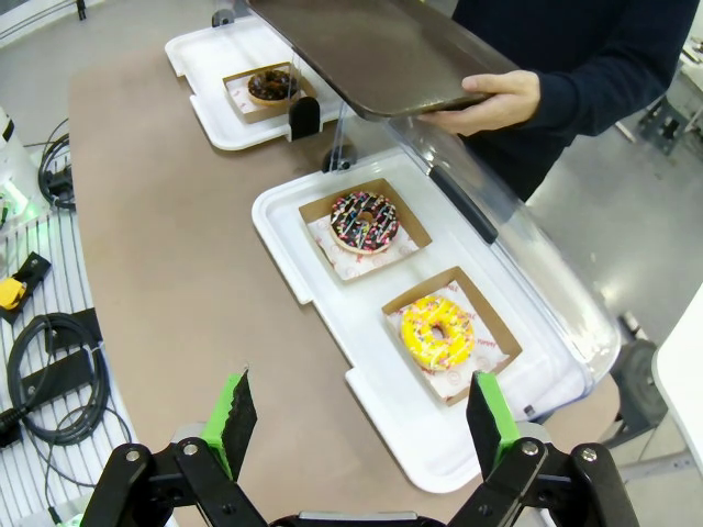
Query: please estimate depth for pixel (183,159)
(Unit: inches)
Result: Depth: 23.5 in.
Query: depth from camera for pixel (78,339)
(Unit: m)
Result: Estimated at 0.553 m.
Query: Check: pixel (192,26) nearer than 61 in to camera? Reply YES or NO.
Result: NO.
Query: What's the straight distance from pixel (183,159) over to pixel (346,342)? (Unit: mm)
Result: Around 401 mm.
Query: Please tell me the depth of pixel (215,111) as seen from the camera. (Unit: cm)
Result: About 64.7 cm from the camera.
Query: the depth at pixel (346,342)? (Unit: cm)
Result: The camera is 46.8 cm from pixel (346,342).
